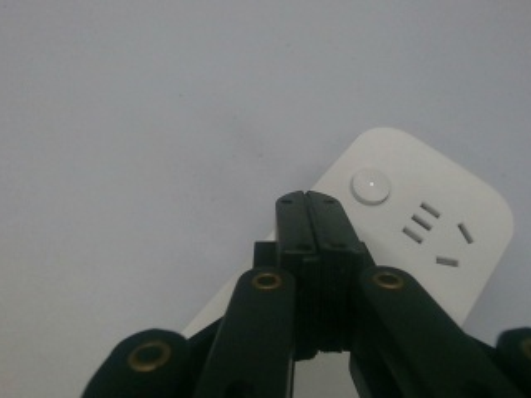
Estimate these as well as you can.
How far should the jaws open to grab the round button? about 0.015 metres
